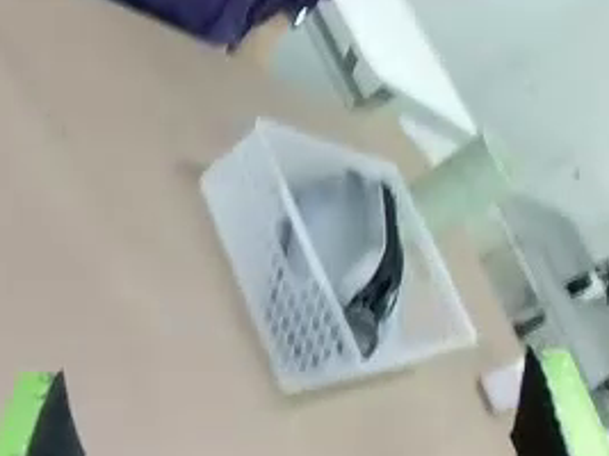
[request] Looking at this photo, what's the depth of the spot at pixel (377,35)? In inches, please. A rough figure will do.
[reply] approximately 65 in
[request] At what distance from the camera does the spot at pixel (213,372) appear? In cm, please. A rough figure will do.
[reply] approximately 57 cm
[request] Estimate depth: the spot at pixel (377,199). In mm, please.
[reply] approximately 816 mm
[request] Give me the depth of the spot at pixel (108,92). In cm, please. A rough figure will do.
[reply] approximately 63 cm
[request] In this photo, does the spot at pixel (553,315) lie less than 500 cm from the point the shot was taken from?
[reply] yes
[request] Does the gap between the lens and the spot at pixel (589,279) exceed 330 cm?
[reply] no
